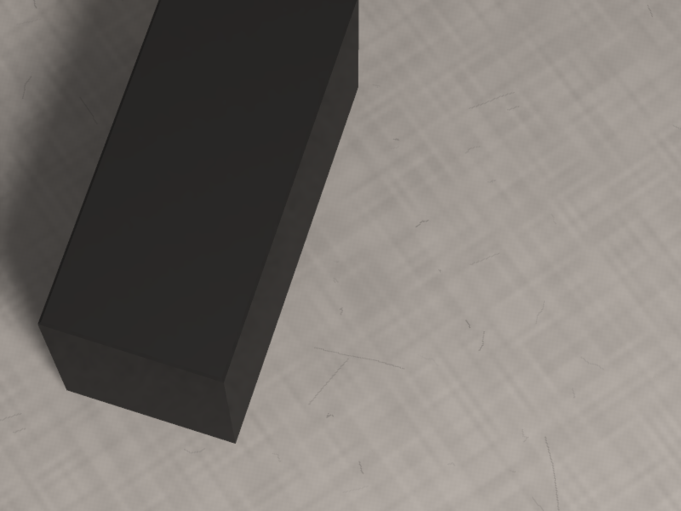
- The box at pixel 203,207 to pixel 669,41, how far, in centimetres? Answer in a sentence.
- I'd say 17.4 centimetres.
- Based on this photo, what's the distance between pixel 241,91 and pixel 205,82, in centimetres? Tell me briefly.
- Estimated: 1.0 centimetres.
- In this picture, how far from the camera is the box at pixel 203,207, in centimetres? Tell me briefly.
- Somewhere near 67.3 centimetres.
